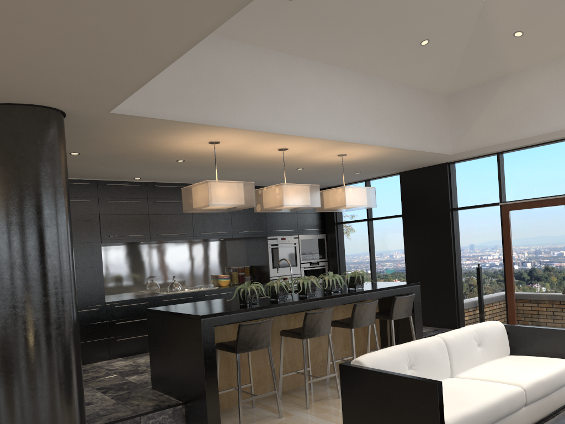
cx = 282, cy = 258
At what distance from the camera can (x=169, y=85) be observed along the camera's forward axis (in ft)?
13.4

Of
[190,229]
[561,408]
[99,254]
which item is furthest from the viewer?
[190,229]

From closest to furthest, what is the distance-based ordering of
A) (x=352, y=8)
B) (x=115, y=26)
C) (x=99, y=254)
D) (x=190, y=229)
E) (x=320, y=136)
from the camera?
(x=115, y=26) → (x=352, y=8) → (x=320, y=136) → (x=99, y=254) → (x=190, y=229)

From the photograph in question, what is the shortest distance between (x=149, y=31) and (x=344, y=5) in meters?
2.57

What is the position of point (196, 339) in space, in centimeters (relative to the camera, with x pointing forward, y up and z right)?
(428, -71, -75)

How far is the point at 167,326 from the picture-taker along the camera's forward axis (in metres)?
4.74

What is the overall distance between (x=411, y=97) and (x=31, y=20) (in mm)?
4873

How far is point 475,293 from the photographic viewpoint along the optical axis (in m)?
7.17

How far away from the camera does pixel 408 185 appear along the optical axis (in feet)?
25.8

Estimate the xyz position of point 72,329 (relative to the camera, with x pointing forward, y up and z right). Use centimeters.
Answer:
(363, -53, -157)

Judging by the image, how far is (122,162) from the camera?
225 inches

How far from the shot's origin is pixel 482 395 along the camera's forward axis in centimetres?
328

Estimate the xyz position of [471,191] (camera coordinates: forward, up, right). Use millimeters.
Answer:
(7119, 985, 2762)

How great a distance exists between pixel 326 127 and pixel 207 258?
4.05 m

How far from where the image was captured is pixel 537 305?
6.41m

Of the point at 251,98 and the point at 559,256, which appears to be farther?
the point at 559,256

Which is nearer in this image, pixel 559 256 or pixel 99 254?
pixel 559 256

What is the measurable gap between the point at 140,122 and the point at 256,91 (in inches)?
46.7

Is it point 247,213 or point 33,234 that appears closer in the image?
point 33,234

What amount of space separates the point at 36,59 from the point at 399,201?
6.35 metres

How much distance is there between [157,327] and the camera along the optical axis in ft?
16.2

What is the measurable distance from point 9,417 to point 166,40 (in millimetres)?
2762

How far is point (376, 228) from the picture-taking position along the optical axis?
337 inches
